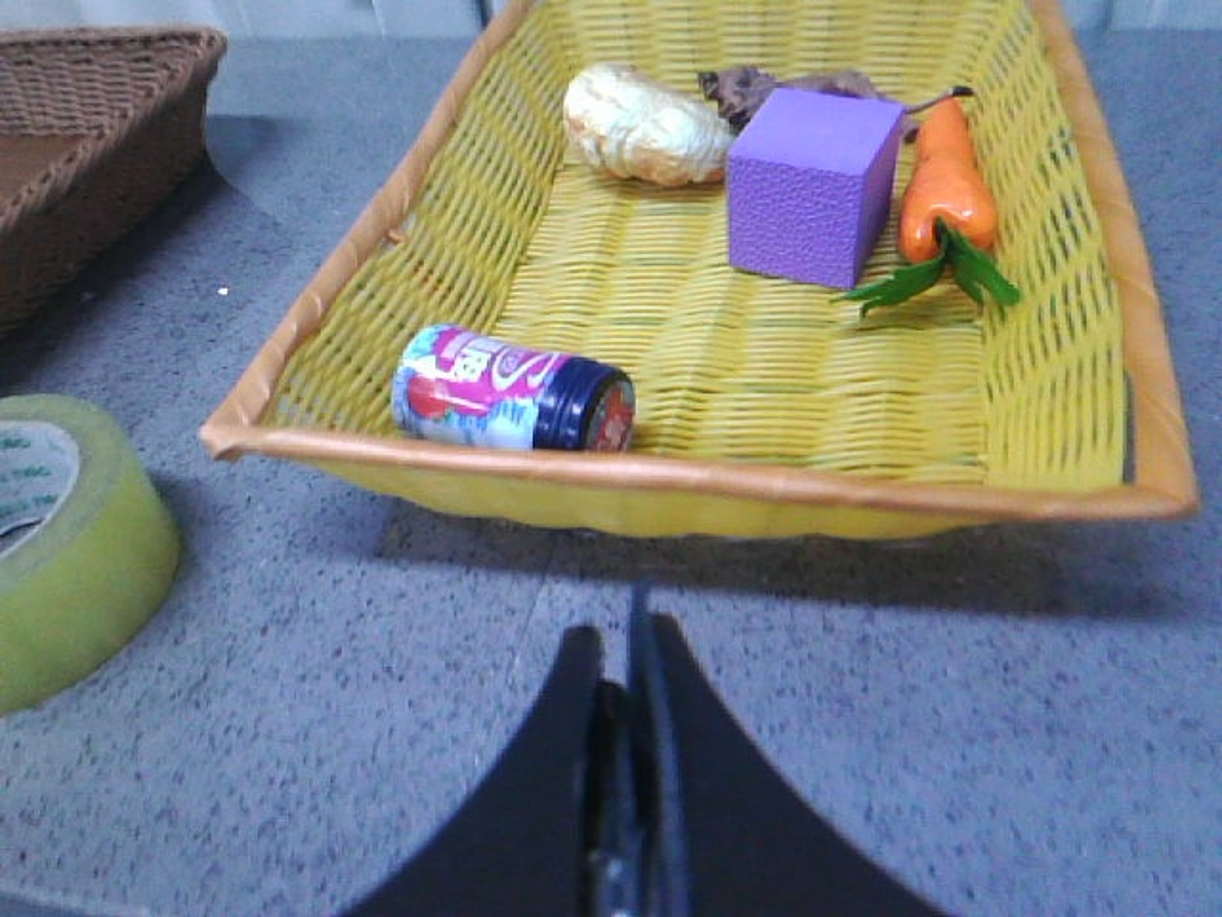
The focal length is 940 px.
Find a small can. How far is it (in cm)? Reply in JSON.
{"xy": [512, 388], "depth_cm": 32.2}
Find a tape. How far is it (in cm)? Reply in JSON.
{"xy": [69, 543], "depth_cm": 29.7}
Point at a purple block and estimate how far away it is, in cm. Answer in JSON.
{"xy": [810, 180], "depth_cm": 39.3}
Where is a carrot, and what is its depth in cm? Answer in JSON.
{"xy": [946, 180], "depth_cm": 40.7}
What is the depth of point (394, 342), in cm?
38.1
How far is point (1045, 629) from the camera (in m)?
0.297
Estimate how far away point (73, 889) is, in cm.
26.4
